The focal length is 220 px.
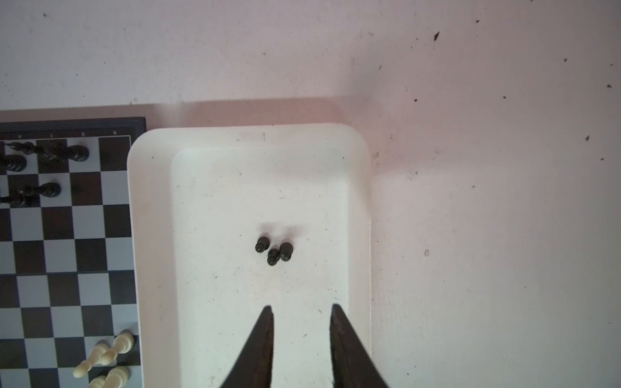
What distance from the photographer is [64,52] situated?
0.667ft

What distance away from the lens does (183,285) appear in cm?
21.1

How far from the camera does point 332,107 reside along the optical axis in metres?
0.204

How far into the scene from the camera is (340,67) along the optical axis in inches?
7.95

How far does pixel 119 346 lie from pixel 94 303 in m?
0.043

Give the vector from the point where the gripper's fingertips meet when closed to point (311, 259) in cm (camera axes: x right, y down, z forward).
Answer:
(1.2, 0.9, 11.4)

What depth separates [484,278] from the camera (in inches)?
8.29

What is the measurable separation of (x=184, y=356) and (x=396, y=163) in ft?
0.888

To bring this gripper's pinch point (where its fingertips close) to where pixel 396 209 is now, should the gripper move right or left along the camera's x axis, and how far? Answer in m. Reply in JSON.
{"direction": "right", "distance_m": 0.093}

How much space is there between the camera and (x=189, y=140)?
0.618ft

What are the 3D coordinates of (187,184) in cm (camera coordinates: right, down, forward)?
(-10.5, -0.7, 20.6)

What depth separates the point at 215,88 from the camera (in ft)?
0.668

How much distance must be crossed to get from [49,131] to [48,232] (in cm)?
8.3

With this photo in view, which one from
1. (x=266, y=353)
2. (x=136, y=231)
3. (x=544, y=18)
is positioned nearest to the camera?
(x=266, y=353)

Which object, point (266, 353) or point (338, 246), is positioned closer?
point (266, 353)

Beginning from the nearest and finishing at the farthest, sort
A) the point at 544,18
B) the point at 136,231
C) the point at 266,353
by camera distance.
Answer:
1. the point at 266,353
2. the point at 136,231
3. the point at 544,18

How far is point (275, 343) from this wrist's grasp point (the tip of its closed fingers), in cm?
14.9

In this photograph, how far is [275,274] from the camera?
209 millimetres

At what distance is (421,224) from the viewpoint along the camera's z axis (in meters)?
0.208

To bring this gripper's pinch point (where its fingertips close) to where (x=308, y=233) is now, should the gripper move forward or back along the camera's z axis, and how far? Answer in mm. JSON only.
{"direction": "forward", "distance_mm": 113}

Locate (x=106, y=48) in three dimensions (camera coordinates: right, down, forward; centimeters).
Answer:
(-18.0, -12.6, 20.3)

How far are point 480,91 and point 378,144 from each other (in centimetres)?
10.4

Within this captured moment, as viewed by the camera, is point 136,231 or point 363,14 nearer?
point 136,231

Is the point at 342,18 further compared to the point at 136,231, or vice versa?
the point at 342,18

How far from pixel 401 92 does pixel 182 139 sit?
7.86 inches

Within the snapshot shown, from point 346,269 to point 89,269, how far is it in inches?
9.09

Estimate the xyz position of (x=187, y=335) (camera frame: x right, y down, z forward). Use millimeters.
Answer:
(-109, 131, 213)
